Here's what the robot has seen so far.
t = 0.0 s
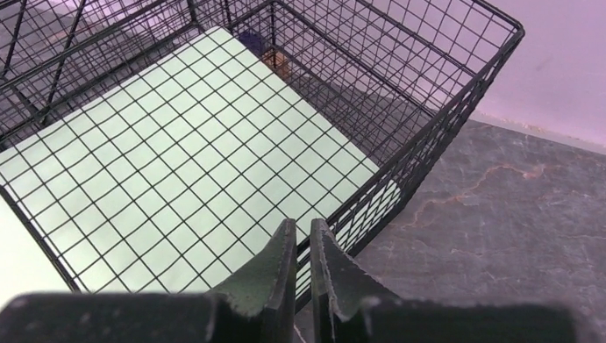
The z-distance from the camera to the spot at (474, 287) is 394 millimeters.
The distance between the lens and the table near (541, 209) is 439 millimeters.
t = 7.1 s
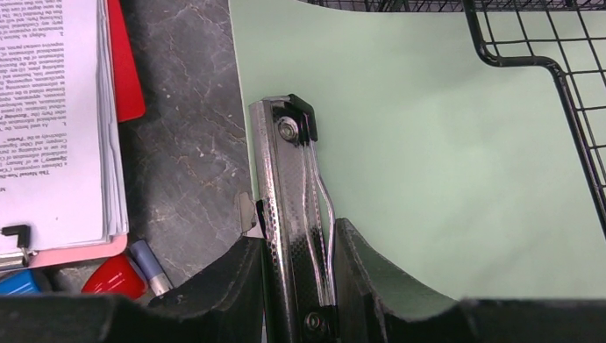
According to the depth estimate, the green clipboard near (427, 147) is 182 millimeters from the camera.
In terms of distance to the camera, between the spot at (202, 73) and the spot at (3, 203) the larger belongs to the spot at (202, 73).
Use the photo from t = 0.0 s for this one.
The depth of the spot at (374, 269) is 400 millimeters.
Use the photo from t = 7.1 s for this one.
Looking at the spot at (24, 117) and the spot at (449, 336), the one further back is the spot at (24, 117).
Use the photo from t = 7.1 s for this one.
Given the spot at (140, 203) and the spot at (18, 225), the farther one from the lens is the spot at (140, 203).
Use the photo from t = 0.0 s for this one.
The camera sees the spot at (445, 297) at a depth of 387 millimeters.
